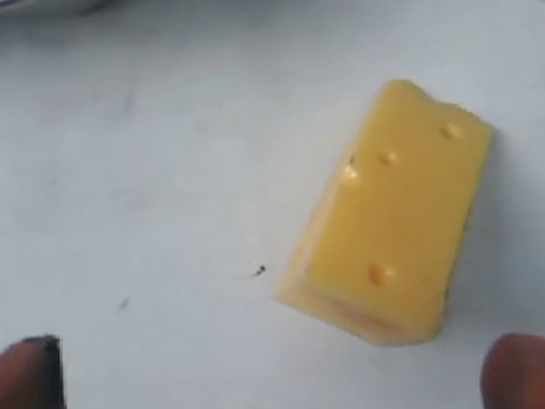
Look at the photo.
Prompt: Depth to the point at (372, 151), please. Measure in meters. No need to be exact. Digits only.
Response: 0.16

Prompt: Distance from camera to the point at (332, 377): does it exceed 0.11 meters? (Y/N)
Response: Y.

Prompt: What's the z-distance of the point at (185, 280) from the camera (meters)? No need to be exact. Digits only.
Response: 0.20

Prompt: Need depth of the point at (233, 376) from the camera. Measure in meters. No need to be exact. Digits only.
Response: 0.20

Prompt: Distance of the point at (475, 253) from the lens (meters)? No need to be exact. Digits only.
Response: 0.20

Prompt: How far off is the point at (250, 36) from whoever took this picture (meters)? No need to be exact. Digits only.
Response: 0.19

